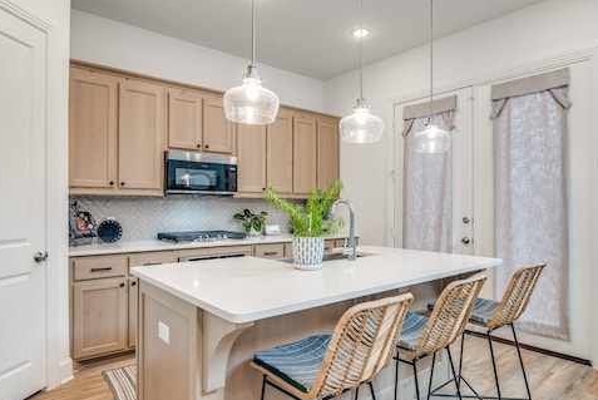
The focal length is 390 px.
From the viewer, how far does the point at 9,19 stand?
221 centimetres

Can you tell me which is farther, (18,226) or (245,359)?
(18,226)

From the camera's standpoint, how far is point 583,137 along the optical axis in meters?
3.12

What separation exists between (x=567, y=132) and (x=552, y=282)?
1218mm

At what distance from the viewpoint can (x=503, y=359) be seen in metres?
3.11

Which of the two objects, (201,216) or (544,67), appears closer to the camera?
(544,67)

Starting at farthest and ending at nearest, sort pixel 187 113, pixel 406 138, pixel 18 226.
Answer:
1. pixel 406 138
2. pixel 187 113
3. pixel 18 226

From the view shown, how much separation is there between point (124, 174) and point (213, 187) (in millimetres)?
838

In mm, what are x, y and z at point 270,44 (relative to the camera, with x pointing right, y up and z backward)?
(-314, 1653, -4113)

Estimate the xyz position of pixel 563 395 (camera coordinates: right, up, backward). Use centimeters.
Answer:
(169, -126, -254)

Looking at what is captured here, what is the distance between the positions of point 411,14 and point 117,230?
3.25 metres

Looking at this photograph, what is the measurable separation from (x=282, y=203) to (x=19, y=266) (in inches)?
66.3

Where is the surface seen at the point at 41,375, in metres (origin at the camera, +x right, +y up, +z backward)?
(-1.66, -1.13, -2.40)

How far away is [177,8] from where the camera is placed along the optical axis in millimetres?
3313

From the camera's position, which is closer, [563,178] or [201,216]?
[563,178]

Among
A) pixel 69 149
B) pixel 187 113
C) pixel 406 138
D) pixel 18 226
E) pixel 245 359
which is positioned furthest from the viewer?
pixel 406 138

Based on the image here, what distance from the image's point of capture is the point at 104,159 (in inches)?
123

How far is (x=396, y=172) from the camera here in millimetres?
4406

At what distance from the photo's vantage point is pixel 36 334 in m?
2.37

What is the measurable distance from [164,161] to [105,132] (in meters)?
0.55

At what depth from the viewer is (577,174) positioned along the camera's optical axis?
3145 mm

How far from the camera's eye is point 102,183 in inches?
123

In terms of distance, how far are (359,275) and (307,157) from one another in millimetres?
2991
